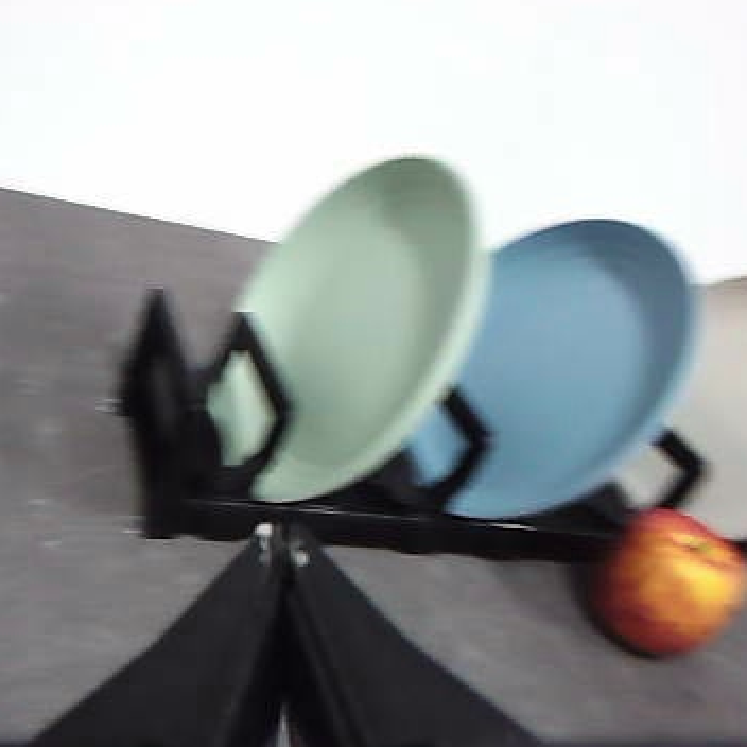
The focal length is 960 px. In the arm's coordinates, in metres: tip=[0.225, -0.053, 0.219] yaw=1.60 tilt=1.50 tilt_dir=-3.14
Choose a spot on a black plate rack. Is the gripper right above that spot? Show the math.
Black plate rack: pixel (170, 429)
Going straight down, the gripper lands: below the picture
Error right in the picture: about -0.006 m
Error up in the picture: about 0.305 m
Picture right, in the arm's axes = (cos(yaw), sin(yaw)) = (cos(1.60), sin(1.60)) = (-0.029, 1.000)
Picture up, in the arm's axes = (-sin(yaw), cos(yaw)) = (-1.000, -0.029)
Move = error right * picture right + error up * picture up = -0.006 * (-0.029, 1.000) + 0.305 * (-1.000, -0.029) = (-0.305, -0.015) m
New position = tip + move = (0.225, -0.053) + (-0.305, -0.015) = (-0.080, -0.068) m
Distance to move = sqrt((-0.305)^2 + (-0.015)^2) = 0.305 m
Lined up (within 0.02 m)? 0.305 >= 0.02, so no
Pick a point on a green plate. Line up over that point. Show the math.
Green plate: pixel (366, 327)
Going straight down, the gripper lands: below the picture
Error right in the picture: about 0.082 m
Error up in the picture: about 0.383 m
Picture right, in the arm's axes = (cos(yaw), sin(yaw)) = (cos(1.60), sin(1.60)) = (-0.029, 1.000)
Picture up, in the arm's axes = (-sin(yaw), cos(yaw)) = (-1.000, -0.029)
Move = error right * picture right + error up * picture up = 0.082 * (-0.029, 1.000) + 0.383 * (-1.000, -0.029) = (-0.385, 0.071) m
New position = tip + move = (0.225, -0.053) + (-0.385, 0.071) = (-0.160, 0.018) m
Distance to move = sqrt((-0.385)^2 + 0.071^2) = 0.391 m
Already lined up (within 0.02 m)? 0.391 >= 0.02, so no
